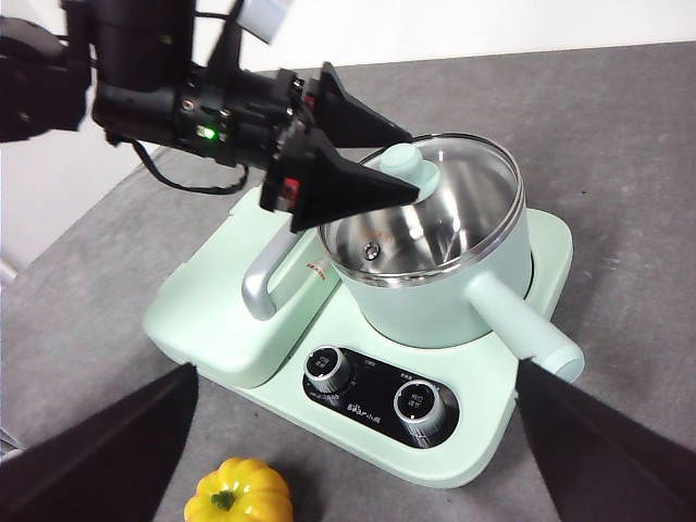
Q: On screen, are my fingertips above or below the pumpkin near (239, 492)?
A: In the photo, the fingertips are above the pumpkin near (239, 492).
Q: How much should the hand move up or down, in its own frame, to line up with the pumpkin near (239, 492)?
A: It's 22.3 centimetres down in the gripper's frame.
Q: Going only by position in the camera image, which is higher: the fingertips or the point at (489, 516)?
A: In the camera image, the fingertips appear higher than the point at (489, 516).
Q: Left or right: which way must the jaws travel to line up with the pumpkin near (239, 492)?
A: Left, that's it.
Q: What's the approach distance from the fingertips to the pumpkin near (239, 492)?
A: Around 17.6 centimetres to go.
